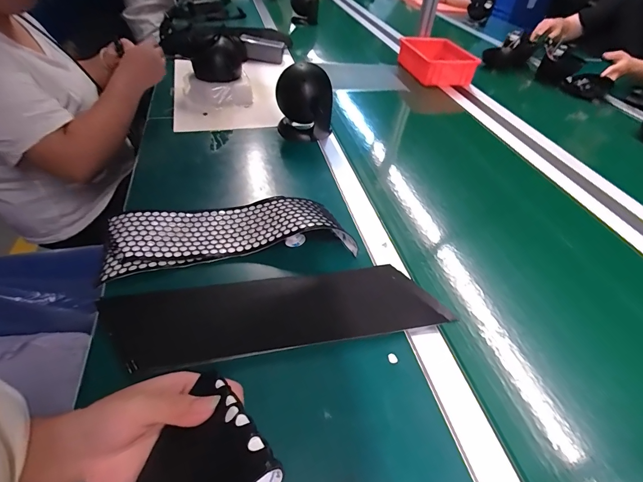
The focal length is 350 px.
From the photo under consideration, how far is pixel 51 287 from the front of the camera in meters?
0.717

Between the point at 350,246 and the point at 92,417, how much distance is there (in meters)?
0.355

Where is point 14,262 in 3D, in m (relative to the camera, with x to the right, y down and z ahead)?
(-0.603, 0.043, 0.680)

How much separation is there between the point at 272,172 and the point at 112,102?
1.074 feet

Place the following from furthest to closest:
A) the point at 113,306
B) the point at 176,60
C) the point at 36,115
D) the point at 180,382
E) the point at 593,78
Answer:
the point at 593,78 → the point at 176,60 → the point at 36,115 → the point at 113,306 → the point at 180,382

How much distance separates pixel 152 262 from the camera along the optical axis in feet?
1.480

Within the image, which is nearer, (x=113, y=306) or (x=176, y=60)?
(x=113, y=306)

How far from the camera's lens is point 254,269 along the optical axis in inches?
18.34

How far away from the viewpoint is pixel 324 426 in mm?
335

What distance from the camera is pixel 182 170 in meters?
0.636

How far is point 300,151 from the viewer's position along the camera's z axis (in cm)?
69.5

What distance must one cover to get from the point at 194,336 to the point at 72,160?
47.3cm

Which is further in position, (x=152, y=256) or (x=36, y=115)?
(x=36, y=115)

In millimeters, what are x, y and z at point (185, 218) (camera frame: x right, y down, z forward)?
(-201, -34, 513)

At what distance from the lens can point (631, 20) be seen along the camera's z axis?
137.8 centimetres

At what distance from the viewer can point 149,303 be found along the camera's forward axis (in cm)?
41.1

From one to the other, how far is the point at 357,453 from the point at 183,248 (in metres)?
0.328

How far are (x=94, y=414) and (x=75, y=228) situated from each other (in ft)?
2.279

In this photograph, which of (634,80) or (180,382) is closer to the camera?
(180,382)

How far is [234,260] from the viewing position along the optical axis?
47.6 cm

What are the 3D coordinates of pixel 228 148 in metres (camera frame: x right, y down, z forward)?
(-0.187, -0.186, 0.693)

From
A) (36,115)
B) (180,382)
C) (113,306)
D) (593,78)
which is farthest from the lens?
(593,78)

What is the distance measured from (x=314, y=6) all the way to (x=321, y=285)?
136.3cm
